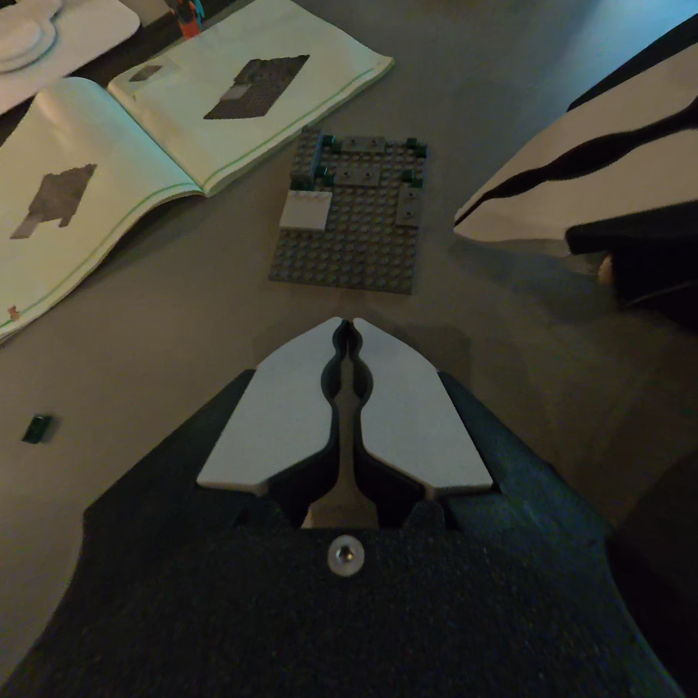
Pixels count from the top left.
What's the distance to the open booklet seen at (143, 134) from the camera position?
[A] 126 millimeters
[B] 253 millimeters
[C] 506 millimeters
[D] 1015 millimeters
[B] 253 millimeters
What's the distance to the loose green brick seen at (37, 428) from the camera position?
[A] 274 millimeters
[B] 188 millimeters
[C] 89 millimeters
[D] 129 millimeters
[B] 188 millimeters
What's the distance to the spot at (568, 149) from the camera position?
[A] 53 millimeters
[B] 255 millimeters
[C] 24 millimeters
[D] 116 millimeters
[D] 116 millimeters
